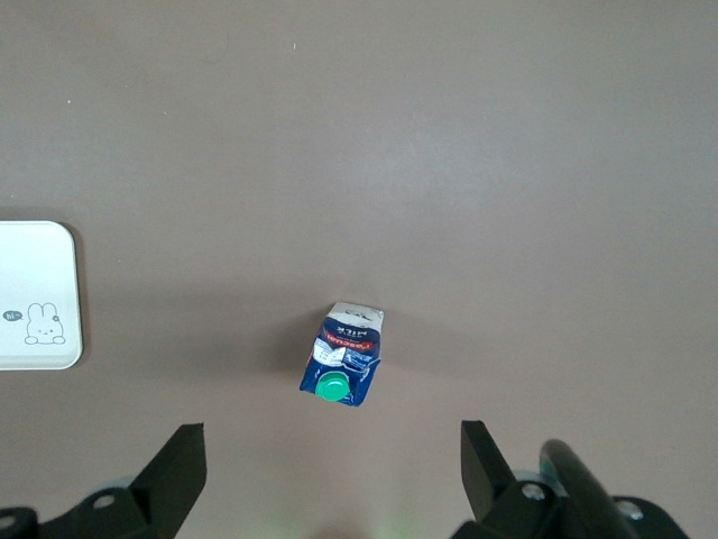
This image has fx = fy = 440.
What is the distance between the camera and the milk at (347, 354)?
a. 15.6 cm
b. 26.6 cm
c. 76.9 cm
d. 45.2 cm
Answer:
d
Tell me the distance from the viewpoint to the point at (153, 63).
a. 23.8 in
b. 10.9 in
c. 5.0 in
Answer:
a
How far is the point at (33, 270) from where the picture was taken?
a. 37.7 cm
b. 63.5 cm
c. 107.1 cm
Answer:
b
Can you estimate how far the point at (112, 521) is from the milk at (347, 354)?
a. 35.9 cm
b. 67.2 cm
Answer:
a
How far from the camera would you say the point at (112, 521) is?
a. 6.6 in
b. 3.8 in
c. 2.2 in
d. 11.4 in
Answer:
b
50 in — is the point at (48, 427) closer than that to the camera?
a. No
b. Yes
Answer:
b
